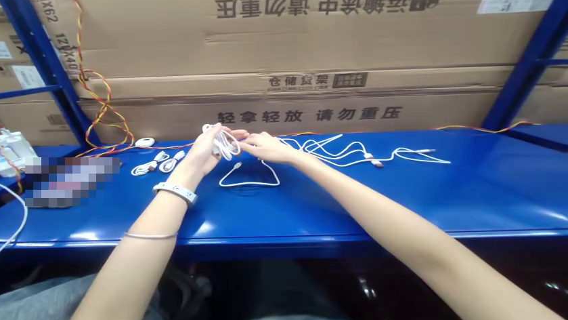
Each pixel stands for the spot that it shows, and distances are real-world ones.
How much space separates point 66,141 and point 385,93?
93.0 centimetres

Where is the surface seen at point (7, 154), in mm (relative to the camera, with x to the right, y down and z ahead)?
(-639, -7, 388)

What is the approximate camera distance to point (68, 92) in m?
0.419

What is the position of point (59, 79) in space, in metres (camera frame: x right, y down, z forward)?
(-0.548, -0.255, 0.396)

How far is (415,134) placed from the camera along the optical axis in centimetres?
66.0

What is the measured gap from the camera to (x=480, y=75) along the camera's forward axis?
594 mm

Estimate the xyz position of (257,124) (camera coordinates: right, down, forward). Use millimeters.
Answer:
(-73, -129, 583)

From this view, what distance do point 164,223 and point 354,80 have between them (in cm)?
55.0

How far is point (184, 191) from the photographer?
299mm

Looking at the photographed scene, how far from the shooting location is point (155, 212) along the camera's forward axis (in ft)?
0.877

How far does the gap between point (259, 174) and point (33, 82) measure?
665mm

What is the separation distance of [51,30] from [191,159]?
516mm

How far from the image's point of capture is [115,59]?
48.8 centimetres

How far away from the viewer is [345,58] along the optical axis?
0.487 meters

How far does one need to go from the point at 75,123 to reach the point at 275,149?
56.7cm

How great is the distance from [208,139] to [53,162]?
0.445 m

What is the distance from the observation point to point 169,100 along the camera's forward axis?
47.7cm

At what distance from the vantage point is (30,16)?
0.965 feet
